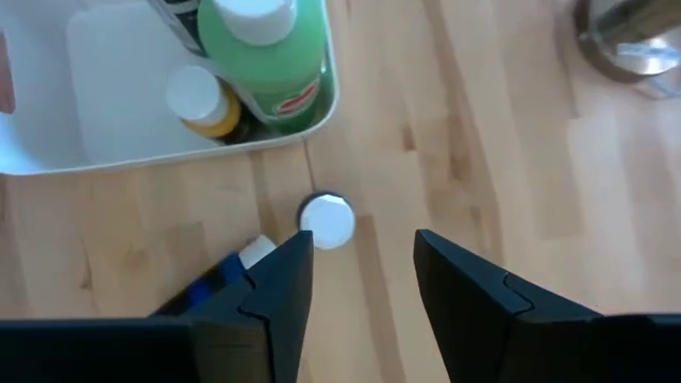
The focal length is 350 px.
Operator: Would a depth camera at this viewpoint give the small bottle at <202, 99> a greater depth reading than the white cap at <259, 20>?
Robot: Yes.
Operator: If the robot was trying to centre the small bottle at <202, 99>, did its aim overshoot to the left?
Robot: No.
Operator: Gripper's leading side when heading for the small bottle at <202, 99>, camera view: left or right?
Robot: Left.
